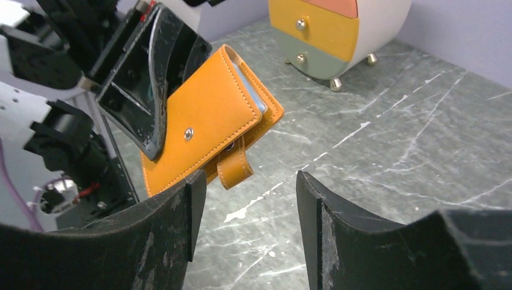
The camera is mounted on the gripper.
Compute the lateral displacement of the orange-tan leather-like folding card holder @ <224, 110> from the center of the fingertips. Just about 2 centimeters left.
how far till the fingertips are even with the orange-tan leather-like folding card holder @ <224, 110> 4 centimeters along the approach axis.
